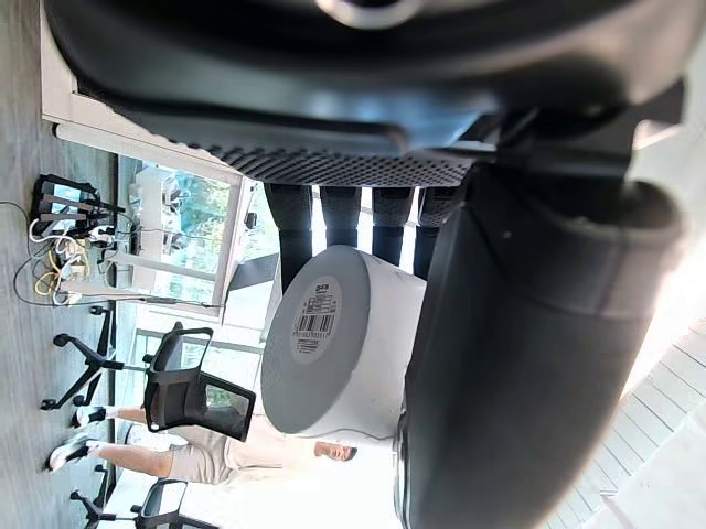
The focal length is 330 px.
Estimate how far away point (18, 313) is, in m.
1.218
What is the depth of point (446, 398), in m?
0.057
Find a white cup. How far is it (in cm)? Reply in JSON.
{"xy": [355, 381], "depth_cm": 8.9}
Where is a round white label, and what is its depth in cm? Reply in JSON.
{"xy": [317, 323], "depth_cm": 11.0}
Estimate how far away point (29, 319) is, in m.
1.286
